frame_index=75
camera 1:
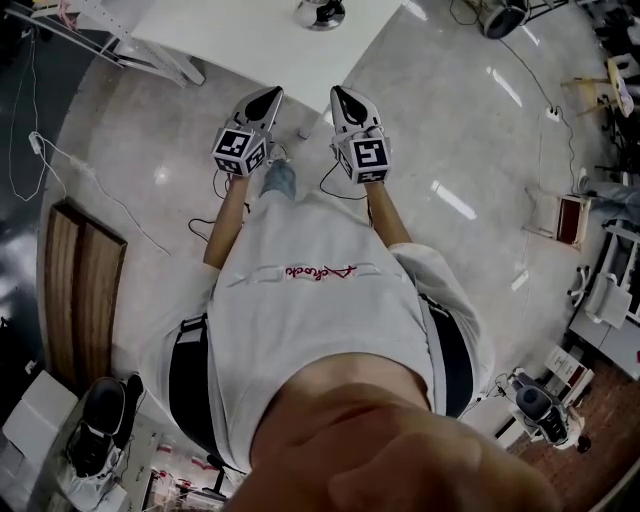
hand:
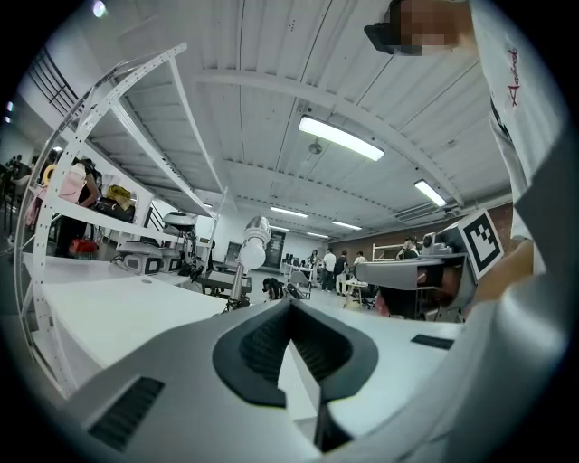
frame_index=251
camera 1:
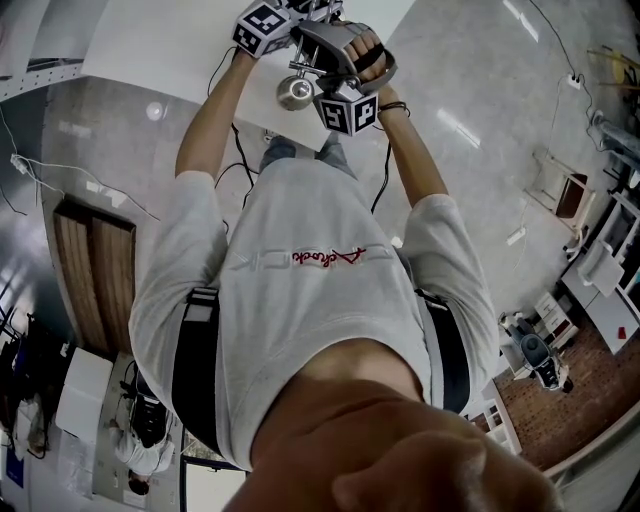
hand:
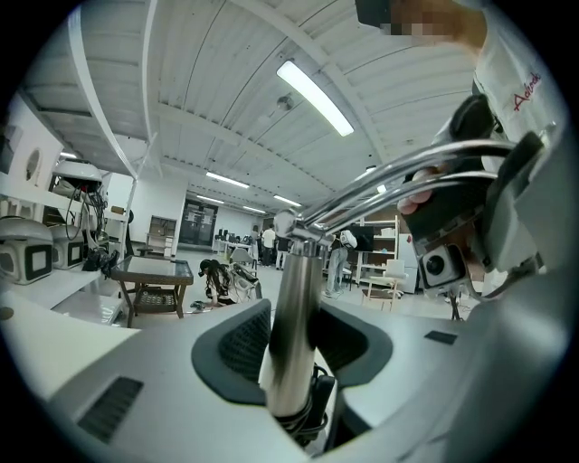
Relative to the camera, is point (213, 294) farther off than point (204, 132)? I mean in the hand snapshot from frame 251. no
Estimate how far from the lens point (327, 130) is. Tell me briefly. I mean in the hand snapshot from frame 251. Roughly 1.90 m.
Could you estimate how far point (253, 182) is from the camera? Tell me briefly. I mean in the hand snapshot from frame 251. About 4.14 m.
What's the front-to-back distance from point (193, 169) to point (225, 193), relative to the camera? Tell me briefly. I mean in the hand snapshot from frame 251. Looks like 1.16 m.
